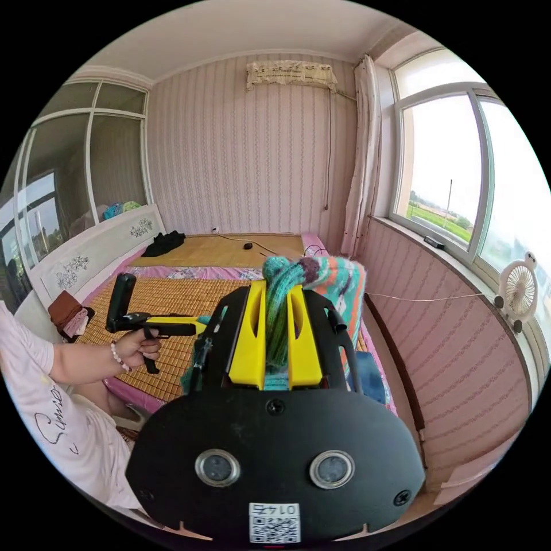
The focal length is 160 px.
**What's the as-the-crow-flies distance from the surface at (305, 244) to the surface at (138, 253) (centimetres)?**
They're about 210.8 centimetres apart.

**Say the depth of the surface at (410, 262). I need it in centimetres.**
The camera is 104.0 centimetres from the surface at (410, 262).

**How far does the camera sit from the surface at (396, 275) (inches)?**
About 48.2 inches from the camera.

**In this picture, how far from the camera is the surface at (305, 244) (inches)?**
Its depth is about 72.6 inches.

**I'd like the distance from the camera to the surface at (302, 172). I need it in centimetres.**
168.9 centimetres or so.

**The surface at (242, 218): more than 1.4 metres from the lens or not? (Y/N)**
Y

